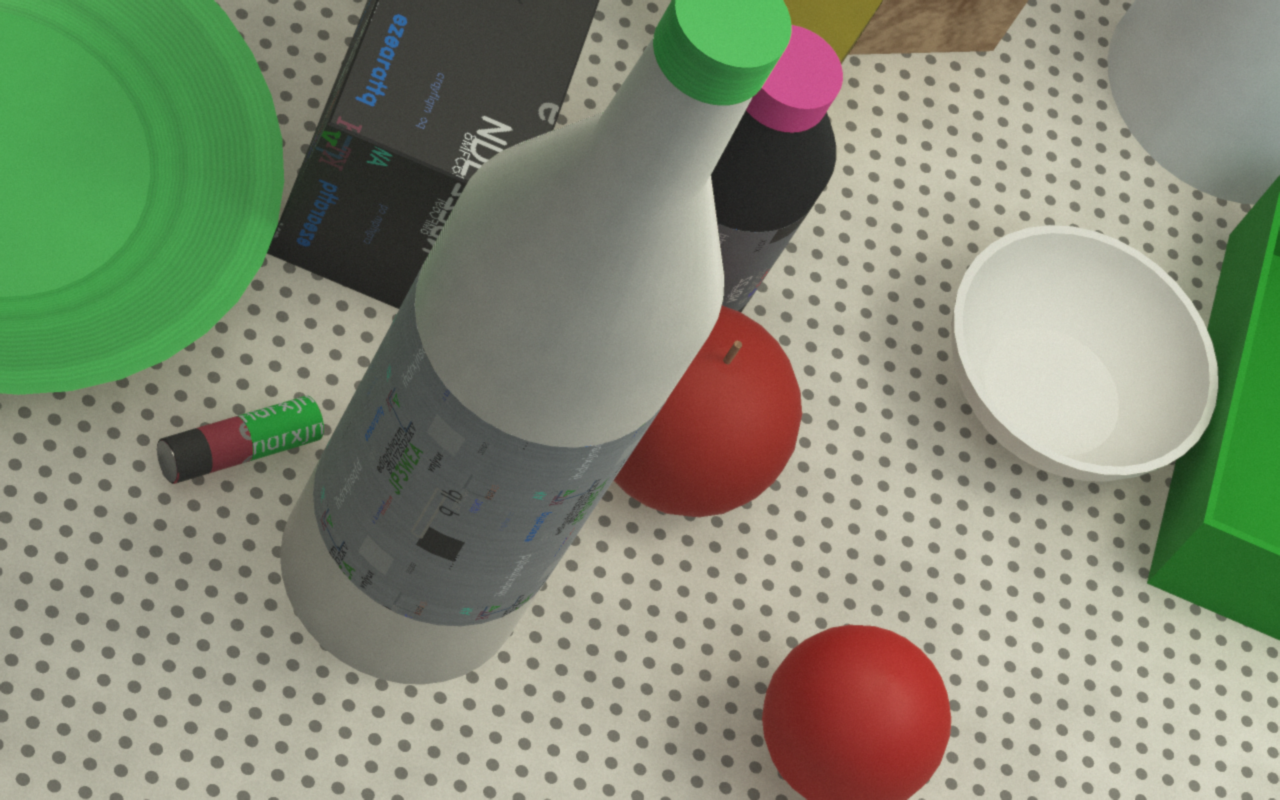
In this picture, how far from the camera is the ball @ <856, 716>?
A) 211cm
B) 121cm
B
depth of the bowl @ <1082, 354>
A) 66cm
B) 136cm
B
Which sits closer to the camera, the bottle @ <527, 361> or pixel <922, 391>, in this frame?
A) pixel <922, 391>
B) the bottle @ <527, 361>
B
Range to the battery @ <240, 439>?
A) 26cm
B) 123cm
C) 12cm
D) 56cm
B
